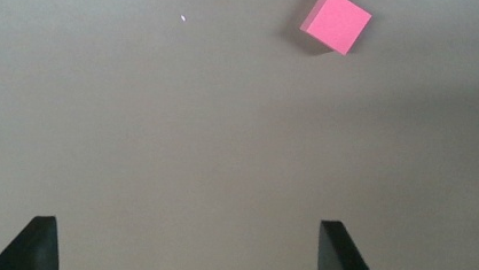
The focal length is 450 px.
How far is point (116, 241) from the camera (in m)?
0.686
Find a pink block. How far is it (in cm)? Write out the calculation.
Pixel: (336, 21)
Edges: (313, 8), (358, 36)
Apparent span = √((358 - 313)² + (36 - 8)²) = 53 px
Physical span ≈ 6.7 cm
Depth = focal length · physical span / apparent span = 450 · 6.7 / 53 = 56.9 cm
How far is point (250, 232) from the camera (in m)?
0.677
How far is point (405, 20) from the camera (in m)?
0.619
